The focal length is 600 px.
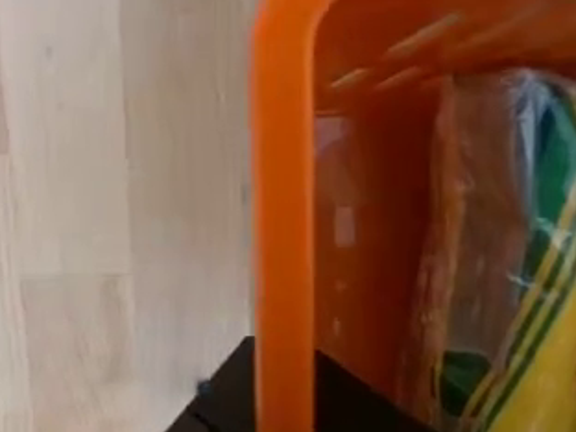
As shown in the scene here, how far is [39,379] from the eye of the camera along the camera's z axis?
0.805 feet

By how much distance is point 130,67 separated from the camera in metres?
0.23

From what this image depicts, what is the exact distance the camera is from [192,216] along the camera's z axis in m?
0.25

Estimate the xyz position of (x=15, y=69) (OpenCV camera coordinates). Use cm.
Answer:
(-10.4, -5.6, 22.1)

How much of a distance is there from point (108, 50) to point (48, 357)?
0.13 metres

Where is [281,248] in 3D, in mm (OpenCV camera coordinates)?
(-1, 3, 59)

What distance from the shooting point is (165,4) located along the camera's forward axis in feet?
0.75

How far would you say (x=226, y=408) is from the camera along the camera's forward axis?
73 millimetres

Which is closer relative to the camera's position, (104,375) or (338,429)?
(338,429)

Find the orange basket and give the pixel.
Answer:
[488, 34]

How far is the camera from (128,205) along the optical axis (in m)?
0.24

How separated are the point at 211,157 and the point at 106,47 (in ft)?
0.19

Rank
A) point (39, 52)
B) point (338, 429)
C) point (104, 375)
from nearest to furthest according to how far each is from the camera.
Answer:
point (338, 429)
point (39, 52)
point (104, 375)

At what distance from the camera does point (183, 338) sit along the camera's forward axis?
0.26 meters

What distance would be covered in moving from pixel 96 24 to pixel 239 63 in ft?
0.19

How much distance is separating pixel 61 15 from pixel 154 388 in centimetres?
15.9

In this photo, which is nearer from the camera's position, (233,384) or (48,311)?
(233,384)

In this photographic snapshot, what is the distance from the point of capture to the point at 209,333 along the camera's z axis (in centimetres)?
25.9
